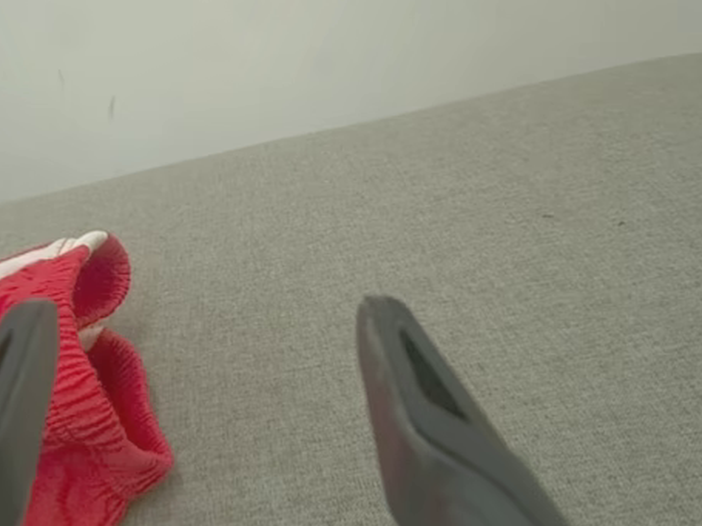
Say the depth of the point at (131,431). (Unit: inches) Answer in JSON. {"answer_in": 8.9}
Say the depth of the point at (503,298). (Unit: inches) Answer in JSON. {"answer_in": 11.2}
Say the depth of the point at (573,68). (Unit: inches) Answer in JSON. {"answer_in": 25.4}
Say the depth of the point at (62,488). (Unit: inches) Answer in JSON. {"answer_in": 7.9}
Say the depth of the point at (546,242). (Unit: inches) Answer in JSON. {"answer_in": 12.3}
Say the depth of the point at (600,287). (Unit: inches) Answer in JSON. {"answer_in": 11.2}
